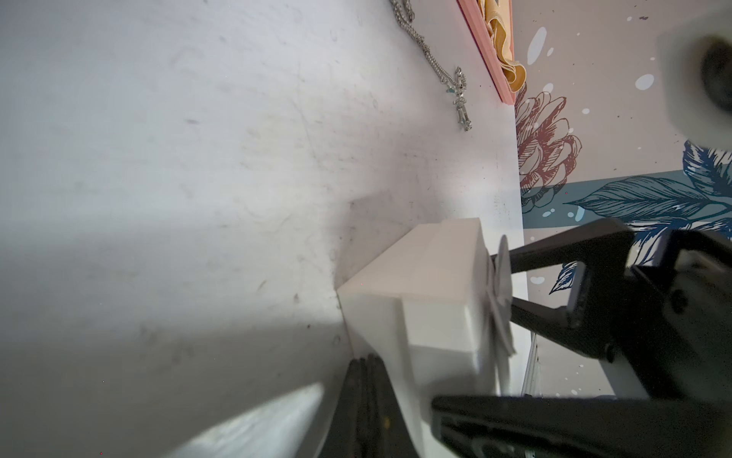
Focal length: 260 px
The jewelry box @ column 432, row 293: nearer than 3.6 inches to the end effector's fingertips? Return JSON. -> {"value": true}
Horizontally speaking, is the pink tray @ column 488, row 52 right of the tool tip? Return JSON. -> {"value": true}
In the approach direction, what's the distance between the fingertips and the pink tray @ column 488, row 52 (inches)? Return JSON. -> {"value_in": 11.1}
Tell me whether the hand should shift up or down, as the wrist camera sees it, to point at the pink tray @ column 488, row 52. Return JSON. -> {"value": "up"}
